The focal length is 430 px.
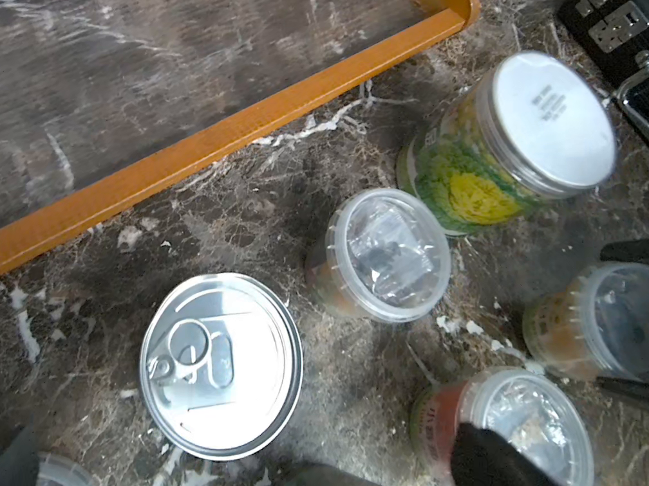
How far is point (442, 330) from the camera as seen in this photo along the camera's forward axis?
1.058 ft

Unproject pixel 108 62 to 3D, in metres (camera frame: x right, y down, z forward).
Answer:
(-0.148, -0.117, 0.268)

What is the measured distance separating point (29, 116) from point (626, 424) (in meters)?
0.454

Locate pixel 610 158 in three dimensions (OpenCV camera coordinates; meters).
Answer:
(0.161, -0.047, 0.280)

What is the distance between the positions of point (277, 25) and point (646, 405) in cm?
32.1

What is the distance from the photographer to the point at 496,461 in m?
0.093

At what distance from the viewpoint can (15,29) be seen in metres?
0.247

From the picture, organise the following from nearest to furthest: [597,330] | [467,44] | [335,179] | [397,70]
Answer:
[597,330] → [335,179] → [397,70] → [467,44]

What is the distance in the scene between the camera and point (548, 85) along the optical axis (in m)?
0.279

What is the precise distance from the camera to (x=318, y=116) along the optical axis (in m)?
0.329

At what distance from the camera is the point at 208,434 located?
18.7cm

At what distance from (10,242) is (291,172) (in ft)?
0.590

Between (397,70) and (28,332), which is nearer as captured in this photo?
(28,332)

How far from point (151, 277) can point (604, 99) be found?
463 millimetres

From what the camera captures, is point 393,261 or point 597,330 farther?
point 597,330

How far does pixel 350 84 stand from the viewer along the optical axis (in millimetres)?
318

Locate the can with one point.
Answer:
(220, 364)

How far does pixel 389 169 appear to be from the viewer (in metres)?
0.343
